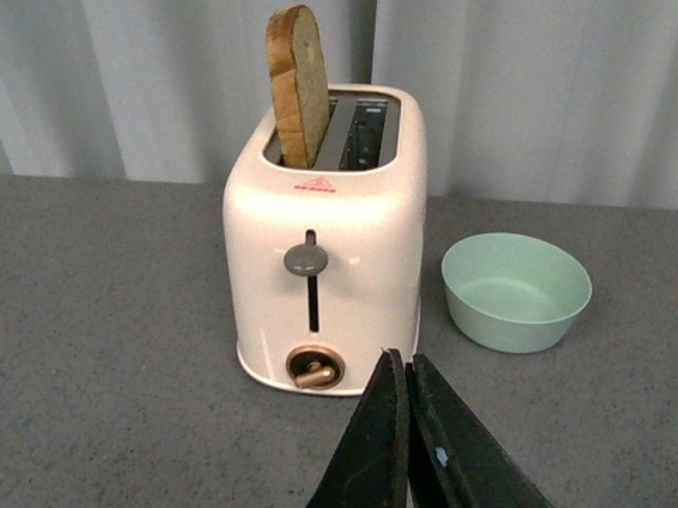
Give me a length estimate for the toaster. Answer: 179 millimeters
is the green bowl over 50 millimeters wide Answer: yes
How far from the camera would you say the brown slice is? Answer: 347 millimeters
When you look at this photo, can you tell me which of the two, the green bowl or the toaster, is positioned farther away from the camera that took it? Answer: the green bowl
